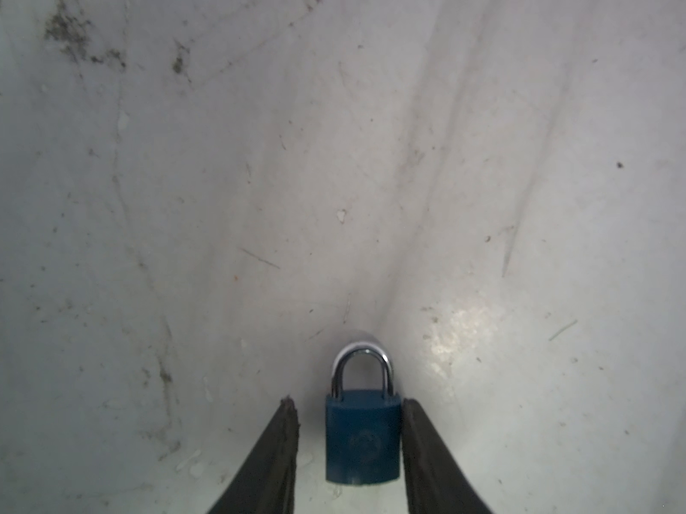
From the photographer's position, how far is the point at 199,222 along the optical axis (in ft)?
0.32

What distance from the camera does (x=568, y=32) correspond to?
0.09 metres

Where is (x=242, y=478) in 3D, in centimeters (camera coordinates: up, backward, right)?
(-4.6, -6.6, -2.2)

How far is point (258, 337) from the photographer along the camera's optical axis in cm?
10.1

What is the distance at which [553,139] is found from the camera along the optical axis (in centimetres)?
9.2

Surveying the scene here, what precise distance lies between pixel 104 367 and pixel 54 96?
0.280 feet

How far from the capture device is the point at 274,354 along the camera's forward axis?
10.1cm

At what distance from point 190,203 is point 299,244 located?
3.8 centimetres

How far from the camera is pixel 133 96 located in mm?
95

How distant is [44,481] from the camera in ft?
0.35

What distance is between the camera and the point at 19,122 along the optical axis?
0.317 ft

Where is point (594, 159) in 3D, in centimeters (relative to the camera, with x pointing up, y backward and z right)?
(3.0, -9.2, 8.2)

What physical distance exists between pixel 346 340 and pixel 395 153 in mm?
61

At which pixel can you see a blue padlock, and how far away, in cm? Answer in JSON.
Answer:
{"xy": [361, 440], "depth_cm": 9.1}

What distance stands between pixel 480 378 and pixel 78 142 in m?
0.15
